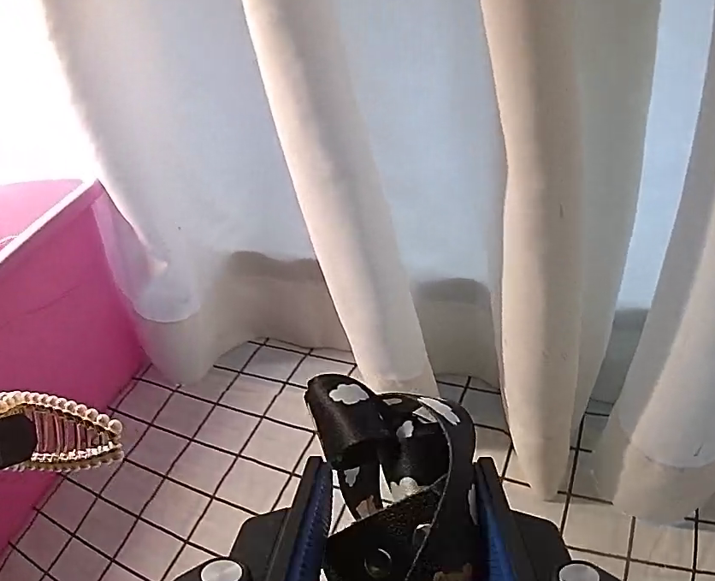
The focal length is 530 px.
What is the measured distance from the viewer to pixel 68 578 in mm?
300

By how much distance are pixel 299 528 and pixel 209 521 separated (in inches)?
11.23

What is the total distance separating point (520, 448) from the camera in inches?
11.72

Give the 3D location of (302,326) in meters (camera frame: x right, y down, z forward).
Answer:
(-0.048, 0.031, 0.457)

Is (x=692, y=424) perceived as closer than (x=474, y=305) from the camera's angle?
Yes

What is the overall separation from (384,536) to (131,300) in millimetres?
376

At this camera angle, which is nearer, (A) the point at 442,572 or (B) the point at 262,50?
(A) the point at 442,572

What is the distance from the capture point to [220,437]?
1.286 feet

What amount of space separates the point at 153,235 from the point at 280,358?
0.522ft

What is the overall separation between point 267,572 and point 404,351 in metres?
0.237

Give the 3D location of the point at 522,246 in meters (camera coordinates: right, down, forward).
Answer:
(0.069, -0.020, 0.214)

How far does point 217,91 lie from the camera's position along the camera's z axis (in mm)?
357

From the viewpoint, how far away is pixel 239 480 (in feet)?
1.172

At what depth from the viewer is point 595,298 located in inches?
9.93

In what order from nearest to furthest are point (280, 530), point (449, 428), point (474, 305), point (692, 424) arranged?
1. point (280, 530)
2. point (449, 428)
3. point (692, 424)
4. point (474, 305)

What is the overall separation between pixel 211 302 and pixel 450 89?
0.853ft

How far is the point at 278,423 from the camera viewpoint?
39.7 cm

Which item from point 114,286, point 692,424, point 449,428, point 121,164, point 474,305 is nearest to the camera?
point 449,428

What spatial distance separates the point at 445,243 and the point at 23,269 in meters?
0.297

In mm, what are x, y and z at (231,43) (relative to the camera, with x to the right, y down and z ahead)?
(-89, -173, 331)

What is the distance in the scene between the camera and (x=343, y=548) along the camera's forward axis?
0.339 feet

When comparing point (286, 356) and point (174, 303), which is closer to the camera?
point (174, 303)

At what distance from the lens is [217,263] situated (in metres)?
0.432
